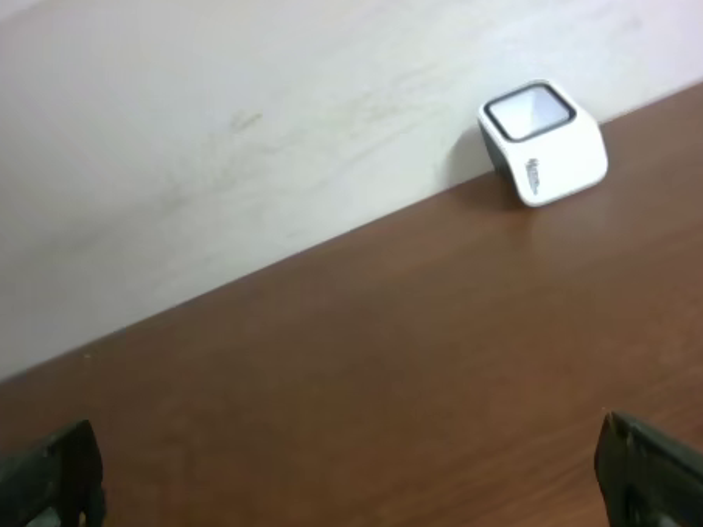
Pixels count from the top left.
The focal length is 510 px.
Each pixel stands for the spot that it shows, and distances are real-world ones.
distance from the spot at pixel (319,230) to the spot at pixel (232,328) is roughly 17.5 centimetres
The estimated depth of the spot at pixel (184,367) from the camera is 50.9 centimetres.
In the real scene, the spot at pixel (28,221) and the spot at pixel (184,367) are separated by 27.8 centimetres, point to point.
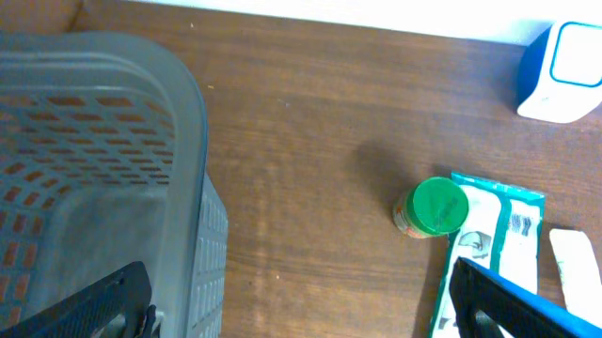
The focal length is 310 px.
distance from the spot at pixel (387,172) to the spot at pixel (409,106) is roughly 11.9 centimetres
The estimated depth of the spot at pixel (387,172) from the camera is 45.3 centimetres.
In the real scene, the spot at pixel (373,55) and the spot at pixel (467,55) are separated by 15.9 centimetres, point to point.
